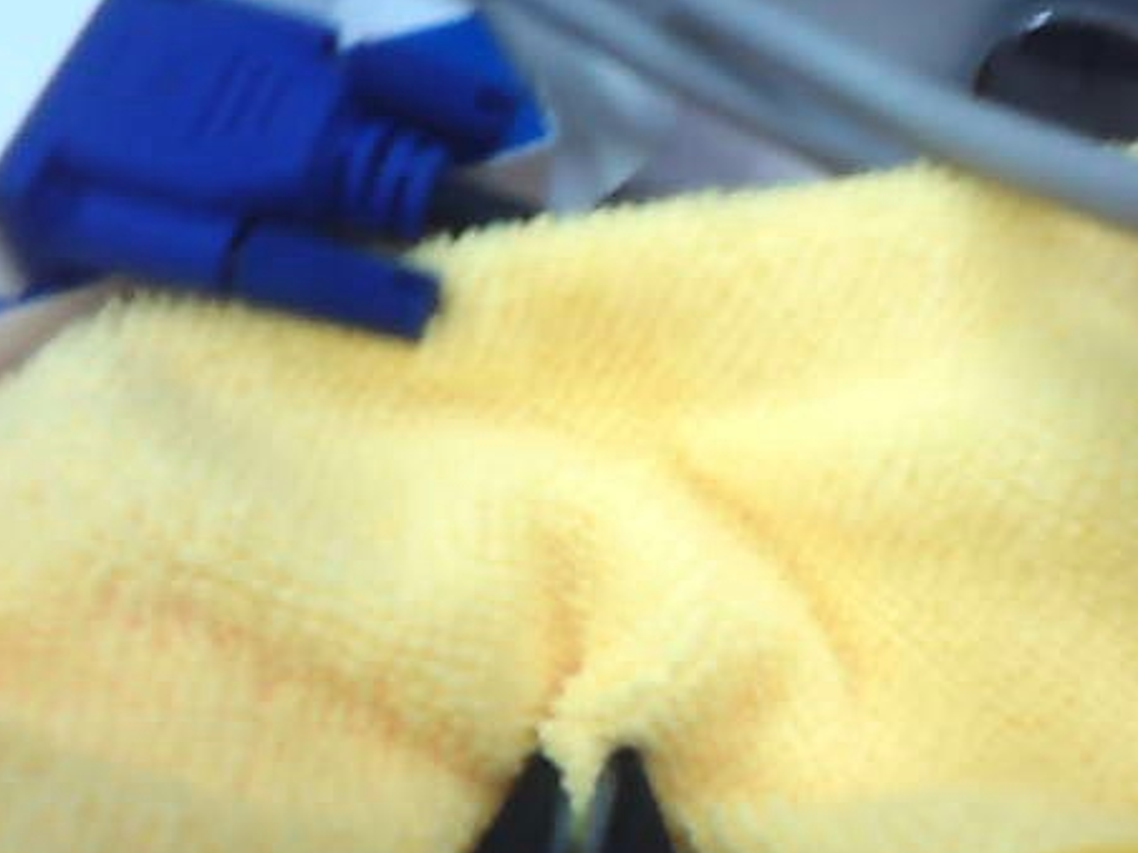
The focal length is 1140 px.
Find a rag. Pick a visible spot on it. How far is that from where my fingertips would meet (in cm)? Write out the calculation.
Where the fingertips would meet: pixel (583, 761), depth ≈ 9.6 cm
Rag: pixel (879, 468), depth ≈ 9.9 cm
Forward = object depth - fingertip depth = 9.9 - 9.6 = 0.3 cm
Right of the fingertips ≈ 2.5 cm
Down from the fingertips ≈ -2.4 cm
Total distance = √(forward² + right² + down²) = √(0.3² + 2.5² + (-2.4)²) = 3.5 cm
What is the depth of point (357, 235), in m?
0.108
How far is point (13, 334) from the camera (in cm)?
10.4
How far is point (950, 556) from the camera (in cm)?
9.9
